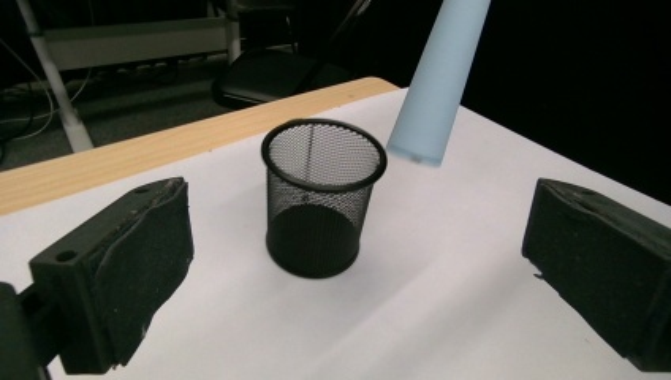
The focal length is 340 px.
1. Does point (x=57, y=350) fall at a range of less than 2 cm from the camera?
no
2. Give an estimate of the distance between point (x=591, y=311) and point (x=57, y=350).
10.4 cm
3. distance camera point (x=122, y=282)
6.4 cm
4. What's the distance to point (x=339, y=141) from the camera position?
28.7 cm
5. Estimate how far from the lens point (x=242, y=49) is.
197.2 cm
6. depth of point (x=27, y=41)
138.3 cm
